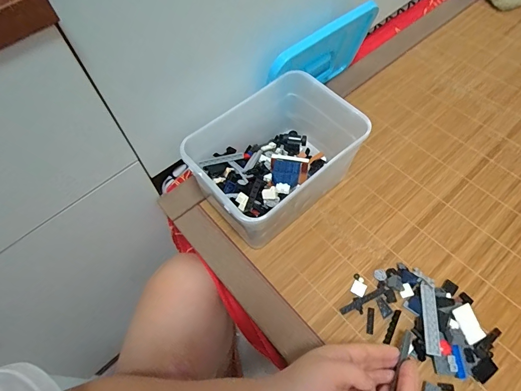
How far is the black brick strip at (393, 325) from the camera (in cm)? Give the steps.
Opposite edges: (398, 309), (385, 344)
True size ≈ 4.5 cm
Size in the image = √((398 − 385)² + (344 − 309)²) = 37 px
Focal length ≈ 340 px
Depth = focal length × true size ÷ size in the image = 340 × 4.5 ÷ 37 = 41.4 cm
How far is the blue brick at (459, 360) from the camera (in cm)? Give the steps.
Opposite edges: (456, 344), (461, 379)
True size ≈ 4.0 cm
Size in the image = √((461 − 456)² + (379 − 344)²) = 35 px
Depth = focal length × true size ÷ size in the image = 340 × 4.0 ÷ 35 = 38.9 cm
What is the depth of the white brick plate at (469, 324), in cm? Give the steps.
Opposite edges: (459, 306), (478, 341)
True size ≈ 4.7 cm
Size in the image = √((478 − 459)² + (341 − 306)²) = 40 px
Depth = focal length × true size ÷ size in the image = 340 × 4.7 ÷ 40 = 40.0 cm
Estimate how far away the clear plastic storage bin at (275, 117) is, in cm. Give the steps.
Opposite edges: (213, 205), (341, 97)
True size ≈ 23.3 cm
Size in the image = √((341 − 213)² + (205 − 97)²) = 167 px
Depth = focal length × true size ÷ size in the image = 340 × 23.3 ÷ 167 = 47.4 cm
